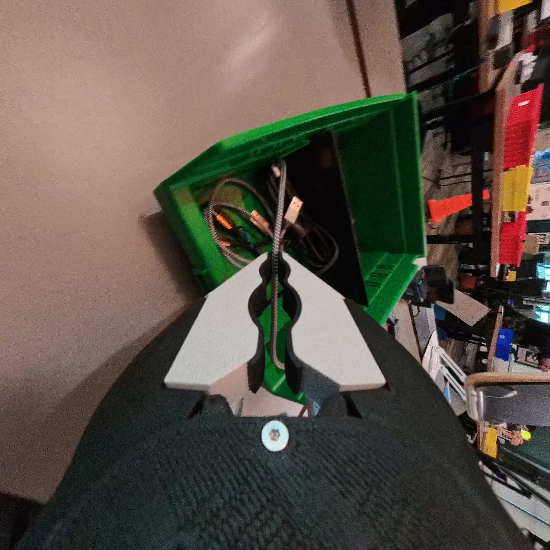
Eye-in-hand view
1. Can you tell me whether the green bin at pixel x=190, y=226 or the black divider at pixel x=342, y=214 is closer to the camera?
the green bin
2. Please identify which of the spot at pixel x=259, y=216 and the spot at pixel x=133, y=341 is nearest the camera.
the spot at pixel x=133, y=341
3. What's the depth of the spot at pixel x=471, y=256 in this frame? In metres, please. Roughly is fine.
approx. 4.26 m
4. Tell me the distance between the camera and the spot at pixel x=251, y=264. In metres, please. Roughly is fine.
approx. 0.12 m
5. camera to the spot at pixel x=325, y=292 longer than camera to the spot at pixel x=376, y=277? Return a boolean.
false
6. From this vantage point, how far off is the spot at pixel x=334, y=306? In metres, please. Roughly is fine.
approx. 0.09 m
